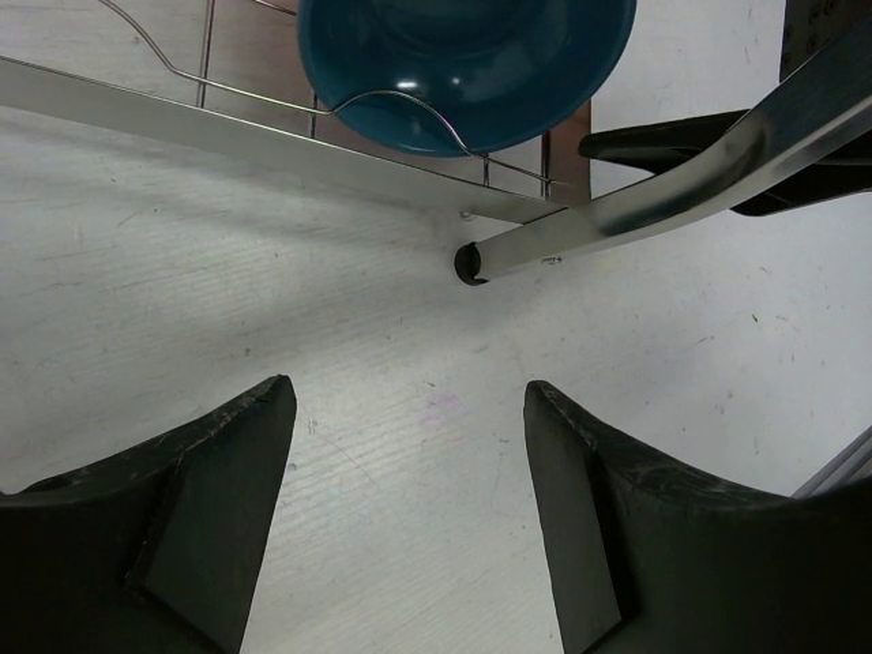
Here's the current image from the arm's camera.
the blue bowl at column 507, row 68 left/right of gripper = right
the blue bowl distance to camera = 22.4 cm
